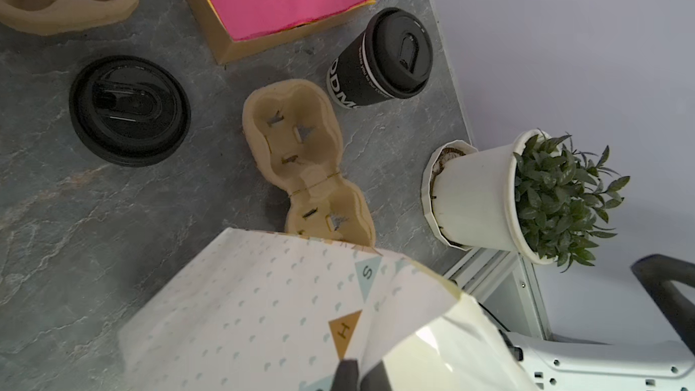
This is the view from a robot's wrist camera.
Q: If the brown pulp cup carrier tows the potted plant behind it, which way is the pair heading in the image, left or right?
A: left
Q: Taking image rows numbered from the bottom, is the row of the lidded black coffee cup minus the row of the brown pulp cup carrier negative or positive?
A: positive
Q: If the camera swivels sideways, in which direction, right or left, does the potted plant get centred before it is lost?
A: right
